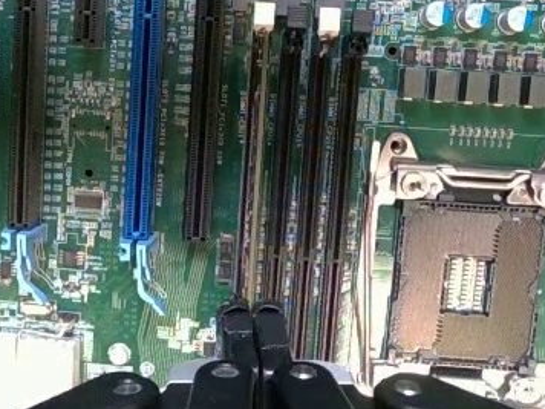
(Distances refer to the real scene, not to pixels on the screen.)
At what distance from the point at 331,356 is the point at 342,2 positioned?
0.122 metres

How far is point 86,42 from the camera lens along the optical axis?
0.629ft

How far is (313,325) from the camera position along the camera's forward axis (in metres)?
0.220

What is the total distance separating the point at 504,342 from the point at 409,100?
92 mm

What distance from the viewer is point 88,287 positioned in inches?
8.48

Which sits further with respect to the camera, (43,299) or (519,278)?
(519,278)

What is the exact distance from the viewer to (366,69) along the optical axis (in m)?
0.208

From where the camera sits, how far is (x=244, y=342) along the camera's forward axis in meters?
0.136

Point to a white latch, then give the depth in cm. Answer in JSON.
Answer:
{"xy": [261, 14], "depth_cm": 18.5}

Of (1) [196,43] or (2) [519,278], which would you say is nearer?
(1) [196,43]

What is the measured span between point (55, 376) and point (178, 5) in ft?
0.449

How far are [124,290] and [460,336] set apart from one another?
120mm

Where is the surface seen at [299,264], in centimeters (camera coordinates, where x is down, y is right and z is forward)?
(2.0, 0.9, 21.5)

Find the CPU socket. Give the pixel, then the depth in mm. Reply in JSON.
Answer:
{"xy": [472, 270], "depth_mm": 221}

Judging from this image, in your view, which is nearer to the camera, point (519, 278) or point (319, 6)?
point (319, 6)

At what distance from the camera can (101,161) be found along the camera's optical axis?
0.682 feet

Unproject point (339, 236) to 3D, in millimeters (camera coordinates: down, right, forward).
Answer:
(11, 22, 214)

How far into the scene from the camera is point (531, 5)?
0.681 feet

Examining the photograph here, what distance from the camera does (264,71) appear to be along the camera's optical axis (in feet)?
0.652
